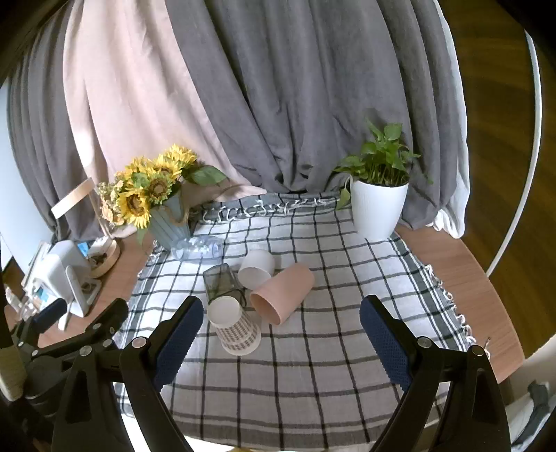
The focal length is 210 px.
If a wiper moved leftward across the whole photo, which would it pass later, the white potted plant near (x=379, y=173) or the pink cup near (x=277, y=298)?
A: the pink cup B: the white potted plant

A

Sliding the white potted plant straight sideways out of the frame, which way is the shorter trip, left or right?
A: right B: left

A

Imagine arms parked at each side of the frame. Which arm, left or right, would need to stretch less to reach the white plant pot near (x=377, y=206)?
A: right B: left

A

